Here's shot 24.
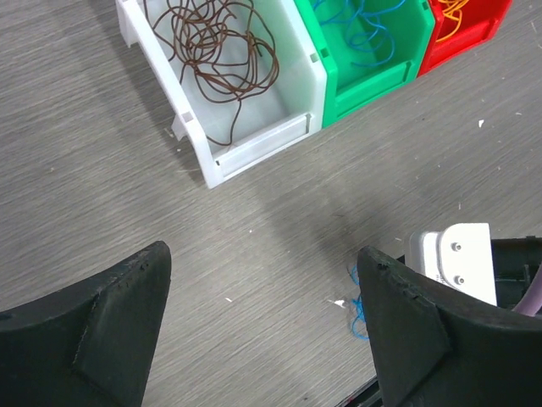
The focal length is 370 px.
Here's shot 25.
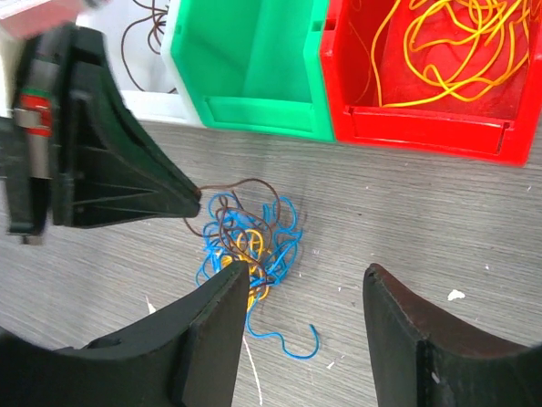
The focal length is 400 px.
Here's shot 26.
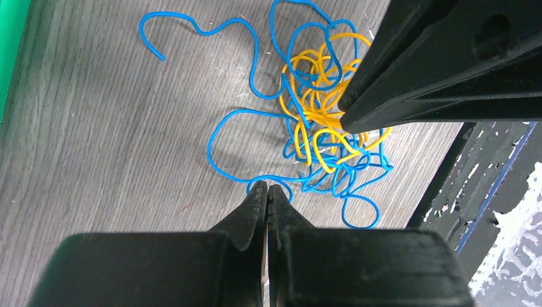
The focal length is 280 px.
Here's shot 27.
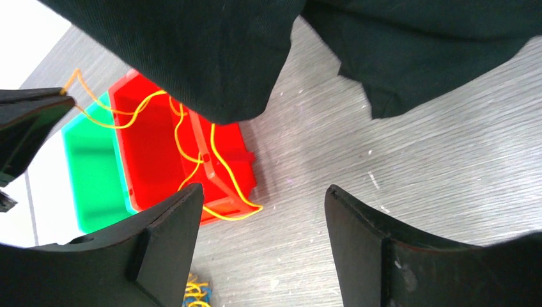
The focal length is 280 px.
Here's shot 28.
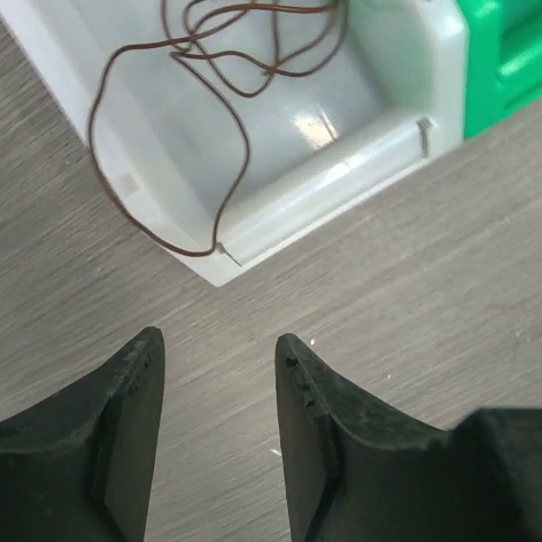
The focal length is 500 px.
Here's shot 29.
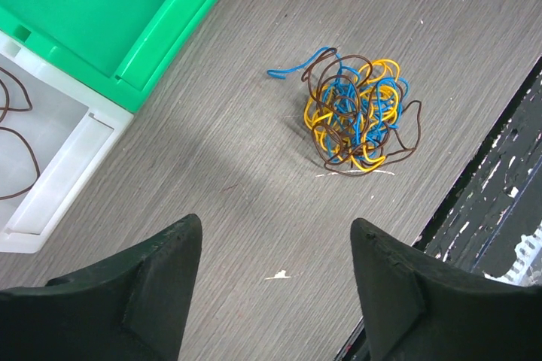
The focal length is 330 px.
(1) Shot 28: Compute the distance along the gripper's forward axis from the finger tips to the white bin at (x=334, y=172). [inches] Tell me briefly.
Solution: Around 3.0 inches to go.
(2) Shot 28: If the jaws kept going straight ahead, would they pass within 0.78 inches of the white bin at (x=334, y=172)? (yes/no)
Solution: no
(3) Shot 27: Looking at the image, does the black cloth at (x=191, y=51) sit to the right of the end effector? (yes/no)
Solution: no
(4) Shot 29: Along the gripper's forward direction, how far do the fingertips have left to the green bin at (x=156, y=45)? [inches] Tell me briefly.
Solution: Roughly 5.1 inches ahead of the tips.
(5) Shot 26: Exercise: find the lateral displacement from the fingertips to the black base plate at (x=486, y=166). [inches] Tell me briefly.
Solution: Close to 7.8 inches to the right.
